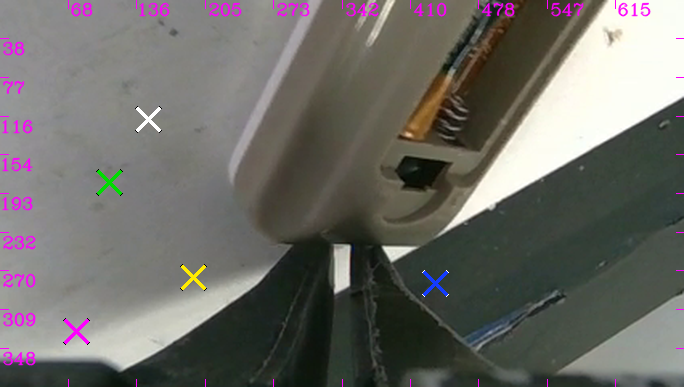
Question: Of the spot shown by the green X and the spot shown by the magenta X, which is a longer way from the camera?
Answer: The spot shown by the magenta X

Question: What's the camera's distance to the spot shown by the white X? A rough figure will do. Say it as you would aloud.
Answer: Eleven centimetres

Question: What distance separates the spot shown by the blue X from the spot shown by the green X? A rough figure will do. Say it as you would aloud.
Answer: Ten centimetres

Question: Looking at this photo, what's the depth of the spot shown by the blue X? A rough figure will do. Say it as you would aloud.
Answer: Nineteen centimetres

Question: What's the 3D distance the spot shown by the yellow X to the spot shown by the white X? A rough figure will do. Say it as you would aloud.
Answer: Four centimetres

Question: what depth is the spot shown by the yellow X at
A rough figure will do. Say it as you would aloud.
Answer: Fourteen centimetres

